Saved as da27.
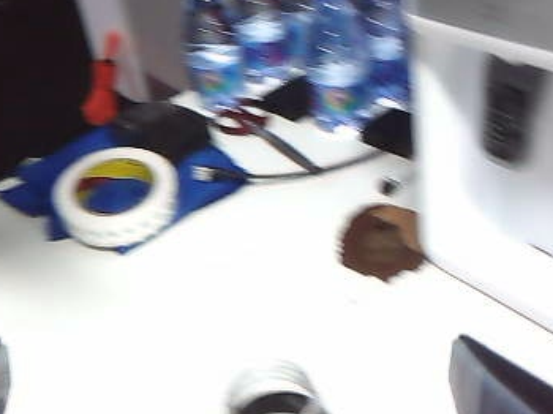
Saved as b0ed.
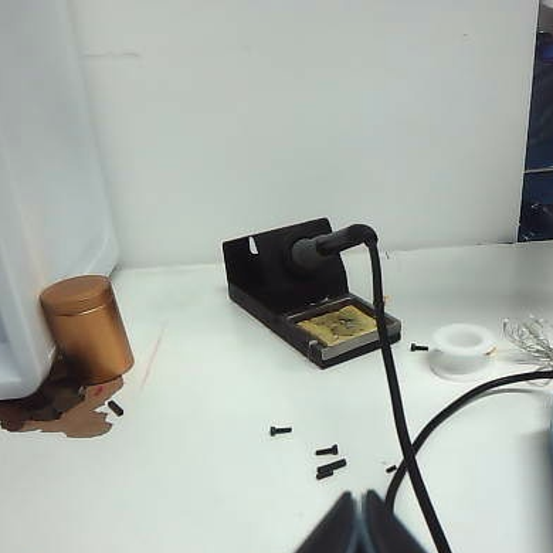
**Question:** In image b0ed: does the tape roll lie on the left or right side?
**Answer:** right

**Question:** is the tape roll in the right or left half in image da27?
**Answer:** left

